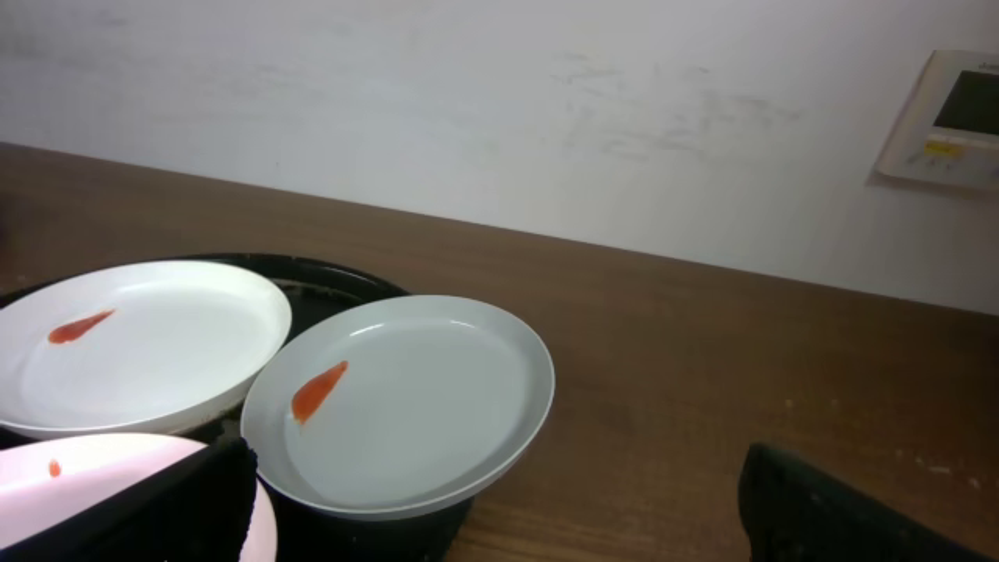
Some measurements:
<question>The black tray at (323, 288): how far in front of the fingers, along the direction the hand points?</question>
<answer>about 33.0cm</answer>
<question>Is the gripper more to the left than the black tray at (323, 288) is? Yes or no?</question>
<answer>no</answer>
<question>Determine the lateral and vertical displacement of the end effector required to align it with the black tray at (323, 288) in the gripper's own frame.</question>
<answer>left: 15.3cm / down: 12.1cm</answer>
